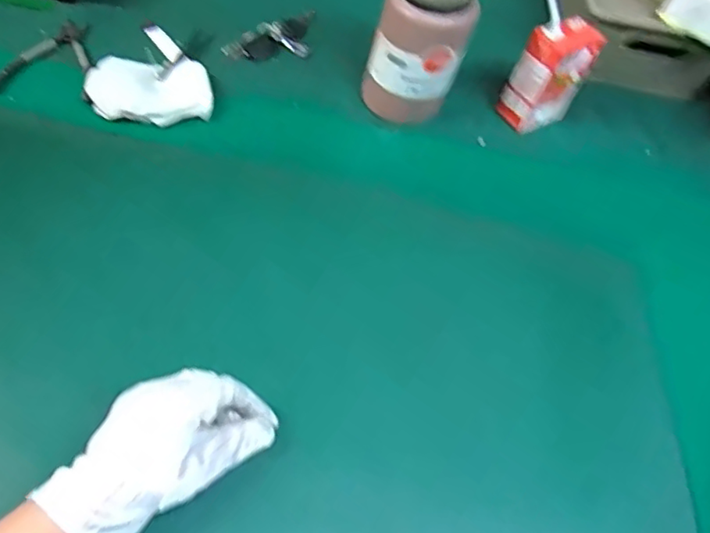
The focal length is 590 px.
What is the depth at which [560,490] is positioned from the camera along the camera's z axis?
1.596 feet

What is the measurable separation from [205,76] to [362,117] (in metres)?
0.181

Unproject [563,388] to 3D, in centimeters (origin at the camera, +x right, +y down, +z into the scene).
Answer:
(16.5, 9.6, 53.2)

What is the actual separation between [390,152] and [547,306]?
211 millimetres

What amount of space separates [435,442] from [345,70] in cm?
41.8

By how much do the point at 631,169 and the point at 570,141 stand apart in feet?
0.220

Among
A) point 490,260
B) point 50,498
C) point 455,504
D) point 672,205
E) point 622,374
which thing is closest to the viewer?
point 50,498

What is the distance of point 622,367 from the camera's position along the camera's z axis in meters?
0.541

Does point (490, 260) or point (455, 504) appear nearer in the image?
point (455, 504)

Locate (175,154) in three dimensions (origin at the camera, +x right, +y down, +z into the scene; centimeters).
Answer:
(-17.9, -11.2, 56.1)

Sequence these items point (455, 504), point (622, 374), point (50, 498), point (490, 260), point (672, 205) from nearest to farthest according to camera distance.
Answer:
point (50, 498) < point (455, 504) < point (622, 374) < point (490, 260) < point (672, 205)

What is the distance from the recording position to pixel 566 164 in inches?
26.31

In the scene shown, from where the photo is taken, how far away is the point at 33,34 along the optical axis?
2.082 ft

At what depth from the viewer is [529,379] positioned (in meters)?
0.537

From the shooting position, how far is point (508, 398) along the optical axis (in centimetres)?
52.6

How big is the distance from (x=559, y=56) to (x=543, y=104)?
55mm

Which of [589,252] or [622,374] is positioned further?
[589,252]

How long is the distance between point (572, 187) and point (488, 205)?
9.6cm

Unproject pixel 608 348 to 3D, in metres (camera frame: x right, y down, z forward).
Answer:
(0.208, 0.065, 0.551)

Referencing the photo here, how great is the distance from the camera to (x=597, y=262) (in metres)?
0.600

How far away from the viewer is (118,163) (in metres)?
0.531

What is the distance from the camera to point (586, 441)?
506 millimetres

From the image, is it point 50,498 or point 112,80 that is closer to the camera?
point 50,498
